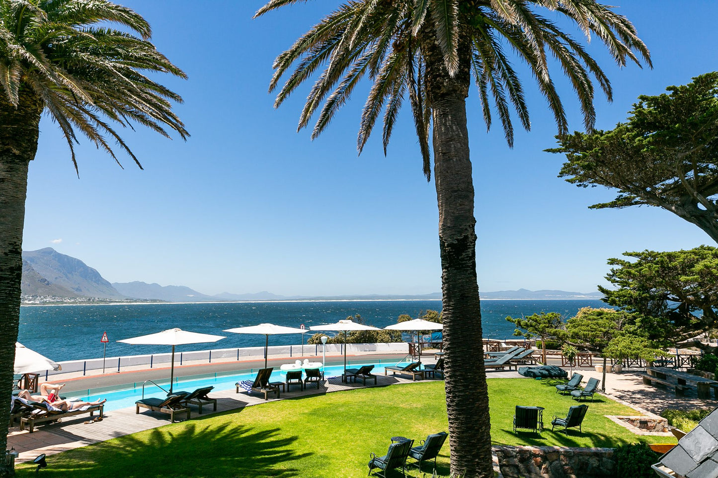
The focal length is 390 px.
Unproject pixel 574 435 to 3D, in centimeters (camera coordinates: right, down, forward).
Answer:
(567, 517, 1026)

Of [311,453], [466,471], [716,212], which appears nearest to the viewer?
[466,471]

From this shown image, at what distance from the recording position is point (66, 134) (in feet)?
29.1

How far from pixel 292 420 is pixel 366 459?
11.2ft

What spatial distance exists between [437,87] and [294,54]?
3566 millimetres

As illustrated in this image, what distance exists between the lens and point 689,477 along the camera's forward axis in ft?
11.2

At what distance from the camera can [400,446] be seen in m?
7.39

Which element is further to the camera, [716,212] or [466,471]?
[716,212]

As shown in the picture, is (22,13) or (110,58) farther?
(110,58)

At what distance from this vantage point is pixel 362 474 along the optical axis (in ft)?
24.5

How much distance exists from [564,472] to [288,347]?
62.2 feet

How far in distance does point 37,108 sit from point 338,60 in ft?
19.7

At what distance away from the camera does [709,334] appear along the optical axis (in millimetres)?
16984

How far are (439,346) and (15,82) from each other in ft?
84.8

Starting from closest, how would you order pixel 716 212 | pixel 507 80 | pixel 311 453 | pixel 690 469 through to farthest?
pixel 690 469, pixel 311 453, pixel 507 80, pixel 716 212

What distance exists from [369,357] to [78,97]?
2078 cm

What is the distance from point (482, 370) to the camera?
6.51 metres

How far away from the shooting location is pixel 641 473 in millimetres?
7289

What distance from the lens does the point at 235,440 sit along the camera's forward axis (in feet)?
30.1

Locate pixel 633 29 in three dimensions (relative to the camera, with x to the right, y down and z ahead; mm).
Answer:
(5487, -4192, 7789)

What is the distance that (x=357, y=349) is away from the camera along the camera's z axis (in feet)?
86.9

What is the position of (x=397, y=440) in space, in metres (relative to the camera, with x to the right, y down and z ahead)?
(0.81, 4.28, 8.29)
